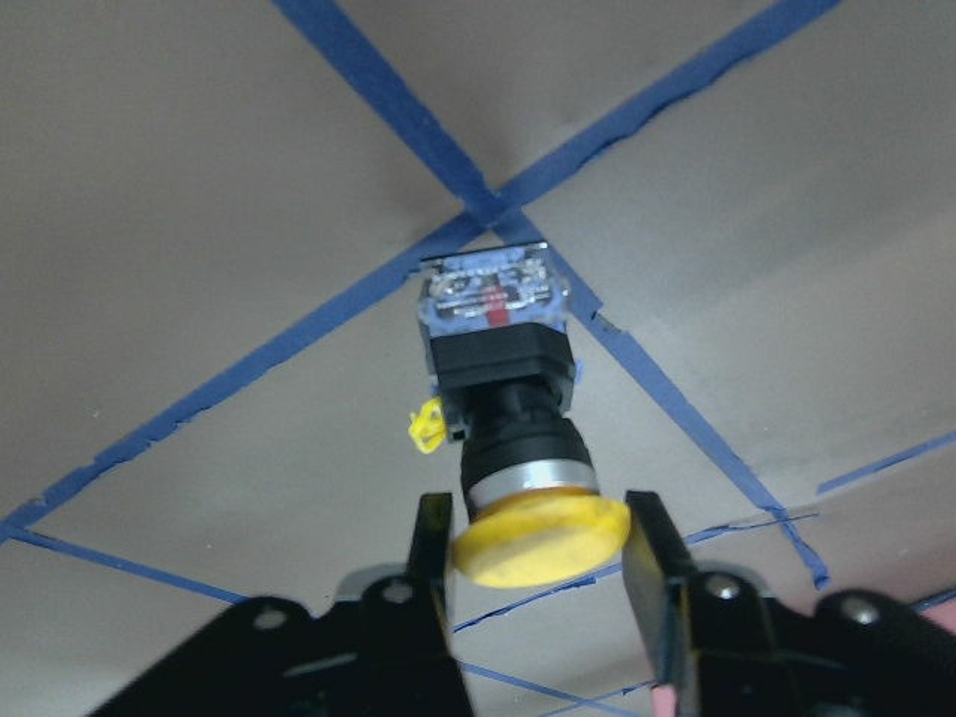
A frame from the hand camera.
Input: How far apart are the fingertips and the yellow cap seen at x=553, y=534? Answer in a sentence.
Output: The yellow cap seen at x=553, y=534 is 22 mm away.
